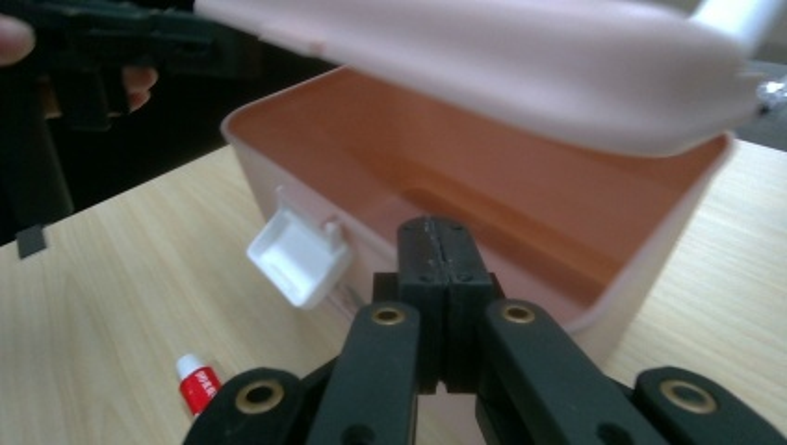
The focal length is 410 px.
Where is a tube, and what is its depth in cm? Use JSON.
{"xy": [197, 384], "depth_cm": 22.3}
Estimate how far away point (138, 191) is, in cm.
40.9
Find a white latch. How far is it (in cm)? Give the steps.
Location: (299, 254)
Edge pixels: (276, 286), (320, 228)
Size in pixels = sqrt((320 - 276)^2 + (286 - 228)^2) = 73 px
True size ≈ 2.9 cm
Distance = focal length * true size / size in pixels = 410 * 2.9 / 73 = 16.3 cm
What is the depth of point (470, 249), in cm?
8.8
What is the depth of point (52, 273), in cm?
33.2
